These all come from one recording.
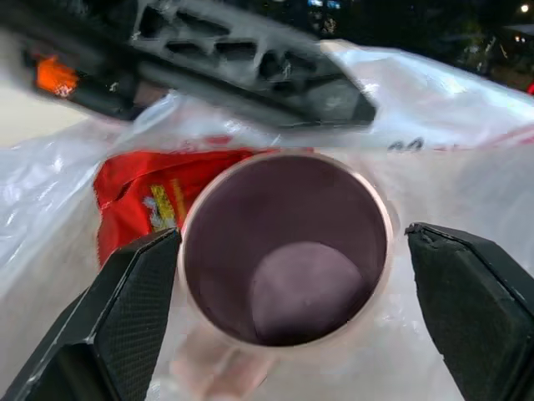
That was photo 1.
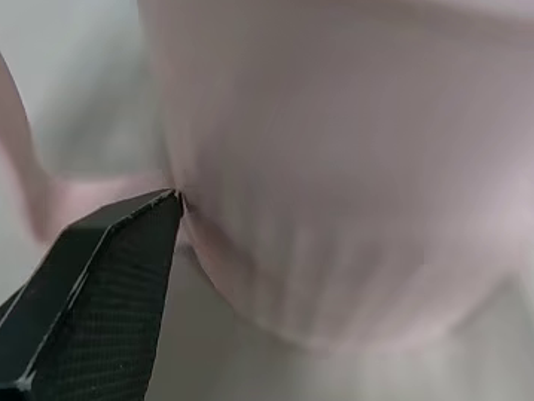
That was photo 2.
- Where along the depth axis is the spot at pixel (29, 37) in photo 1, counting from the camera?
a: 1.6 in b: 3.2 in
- b: 3.2 in
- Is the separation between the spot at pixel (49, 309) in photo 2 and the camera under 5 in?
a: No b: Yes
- b: Yes
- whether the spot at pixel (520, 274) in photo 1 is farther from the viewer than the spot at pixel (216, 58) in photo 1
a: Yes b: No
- b: No
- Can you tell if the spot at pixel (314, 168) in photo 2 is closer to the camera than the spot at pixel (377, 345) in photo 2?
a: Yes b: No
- a: Yes
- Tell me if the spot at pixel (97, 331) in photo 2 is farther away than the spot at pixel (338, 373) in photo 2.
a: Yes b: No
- b: No
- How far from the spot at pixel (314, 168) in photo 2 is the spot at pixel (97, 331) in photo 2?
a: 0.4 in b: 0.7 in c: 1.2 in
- c: 1.2 in
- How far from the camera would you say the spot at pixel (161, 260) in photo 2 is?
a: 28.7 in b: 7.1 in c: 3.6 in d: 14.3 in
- c: 3.6 in
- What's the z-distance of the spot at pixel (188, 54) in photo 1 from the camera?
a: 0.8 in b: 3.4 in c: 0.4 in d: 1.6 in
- b: 3.4 in
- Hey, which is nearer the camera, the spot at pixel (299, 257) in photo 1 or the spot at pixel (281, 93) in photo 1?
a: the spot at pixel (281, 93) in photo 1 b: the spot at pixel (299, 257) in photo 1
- a: the spot at pixel (281, 93) in photo 1
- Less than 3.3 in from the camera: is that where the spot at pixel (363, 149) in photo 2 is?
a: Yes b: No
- a: Yes
